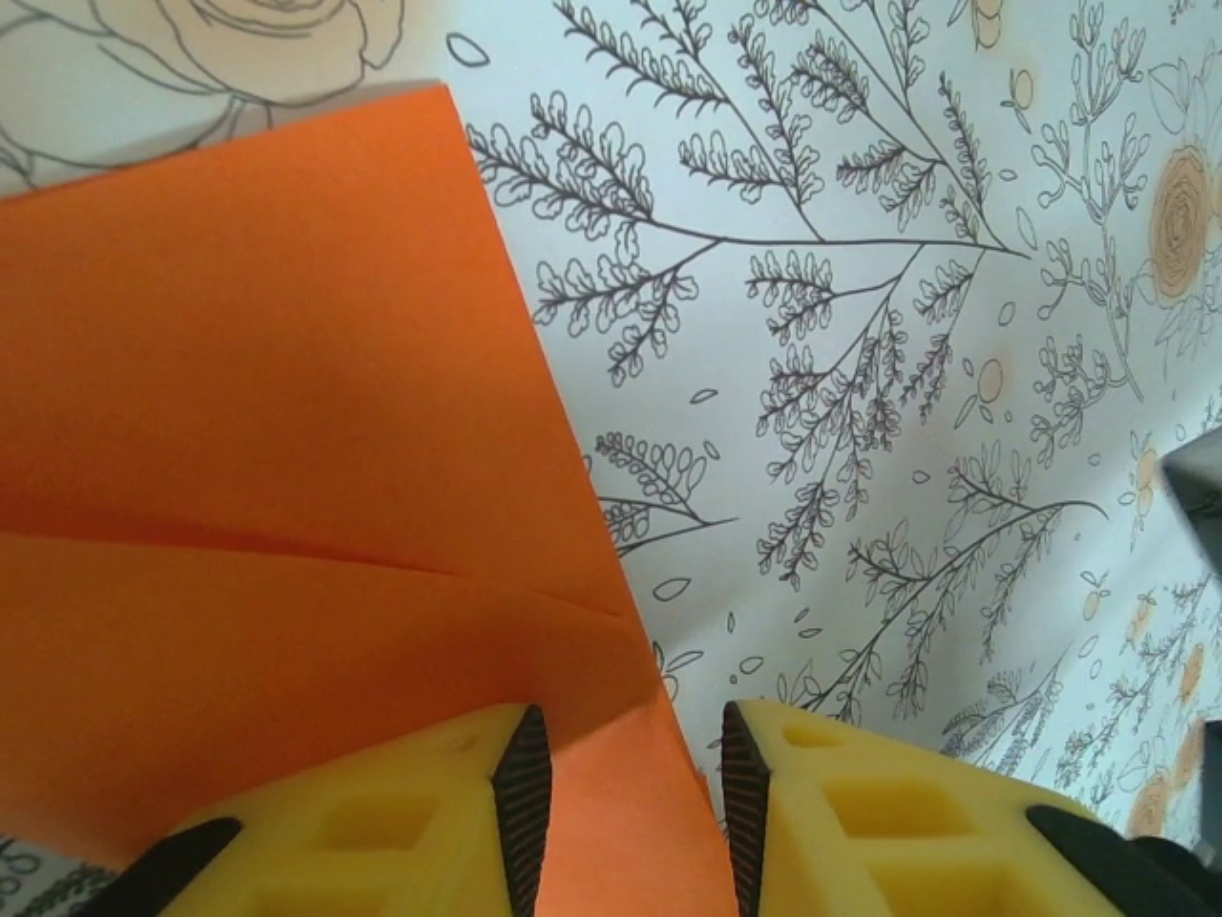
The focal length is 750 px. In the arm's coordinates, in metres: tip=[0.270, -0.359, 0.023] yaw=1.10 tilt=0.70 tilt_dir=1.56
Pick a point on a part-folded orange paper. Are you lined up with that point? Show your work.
Part-folded orange paper: pixel (302, 535)
Spot straight below the gripper: (602, 712)
Offset right in the image ~ -0.036 m
Offset up in the image ~ 0.030 m
Image right, in the arm's axes = (cos(yaw), sin(yaw)) = (cos(1.10), sin(1.10)) = (0.454, 0.891)
Image up, in the arm's axes = (-sin(yaw), cos(yaw)) = (-0.891, 0.454)
Move = offset right * image right + offset up * image up = -0.036 * (0.454, 0.891) + 0.030 * (-0.891, 0.454) = (-0.043, -0.018) m
Goal = tip + move = (0.270, -0.359) + (-0.043, -0.018) = (0.227, -0.377) m
Length of the move = sqrt((-0.043)**2 + (-0.018)**2) = 0.047 m
Lined up (within 0.02 m)? 0.047 >= 0.02, so no
